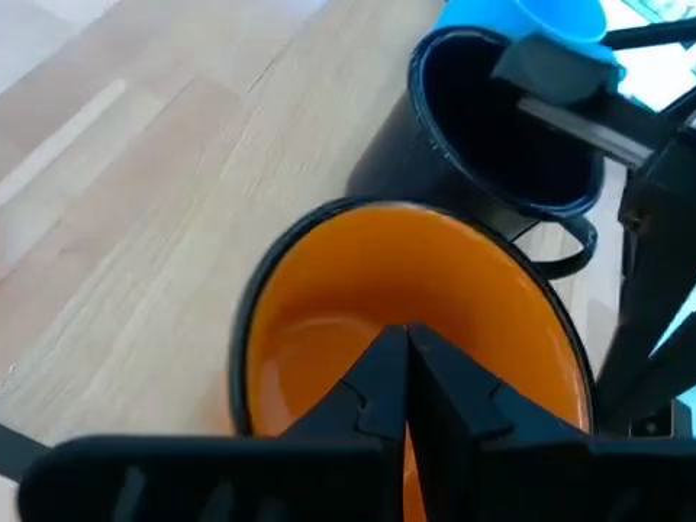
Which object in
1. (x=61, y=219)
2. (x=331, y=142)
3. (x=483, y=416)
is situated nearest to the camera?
(x=483, y=416)

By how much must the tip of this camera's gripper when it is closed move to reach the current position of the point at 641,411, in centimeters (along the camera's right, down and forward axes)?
(8.6, 3.0, 4.4)

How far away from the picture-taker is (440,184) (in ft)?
0.628

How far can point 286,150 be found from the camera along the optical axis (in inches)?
10.22

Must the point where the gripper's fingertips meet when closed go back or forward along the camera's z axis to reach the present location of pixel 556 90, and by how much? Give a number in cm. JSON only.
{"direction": "forward", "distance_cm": 4.7}

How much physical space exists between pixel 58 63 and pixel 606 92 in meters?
0.422

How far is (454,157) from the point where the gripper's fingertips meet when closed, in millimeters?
97

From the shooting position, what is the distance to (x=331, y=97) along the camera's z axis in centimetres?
28.9

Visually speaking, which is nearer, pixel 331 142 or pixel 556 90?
pixel 556 90

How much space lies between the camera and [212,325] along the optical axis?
0.208m

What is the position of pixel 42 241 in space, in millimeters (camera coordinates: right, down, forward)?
(-214, -14, 333)

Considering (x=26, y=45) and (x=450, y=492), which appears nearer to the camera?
(x=450, y=492)

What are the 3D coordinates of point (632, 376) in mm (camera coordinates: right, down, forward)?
(96, 39, 154)

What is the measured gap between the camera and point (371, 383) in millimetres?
74

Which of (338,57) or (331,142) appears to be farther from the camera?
(338,57)

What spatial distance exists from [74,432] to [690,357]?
215 mm

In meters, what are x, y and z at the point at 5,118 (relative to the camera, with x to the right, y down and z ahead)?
(-0.260, -0.108, 0.361)

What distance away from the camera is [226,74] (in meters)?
0.461

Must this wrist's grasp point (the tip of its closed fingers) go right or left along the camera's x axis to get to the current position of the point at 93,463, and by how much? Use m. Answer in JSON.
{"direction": "left", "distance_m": 0.032}

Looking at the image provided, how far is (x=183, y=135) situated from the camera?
41.4cm

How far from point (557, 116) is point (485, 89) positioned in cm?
7.5

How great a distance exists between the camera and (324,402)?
0.067 meters

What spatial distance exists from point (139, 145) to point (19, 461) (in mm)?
309

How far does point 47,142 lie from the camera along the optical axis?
14.35 inches

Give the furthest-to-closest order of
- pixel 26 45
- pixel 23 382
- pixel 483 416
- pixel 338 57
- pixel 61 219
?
1. pixel 26 45
2. pixel 61 219
3. pixel 338 57
4. pixel 23 382
5. pixel 483 416

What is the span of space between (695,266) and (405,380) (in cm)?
12.0

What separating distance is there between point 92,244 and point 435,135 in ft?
0.905
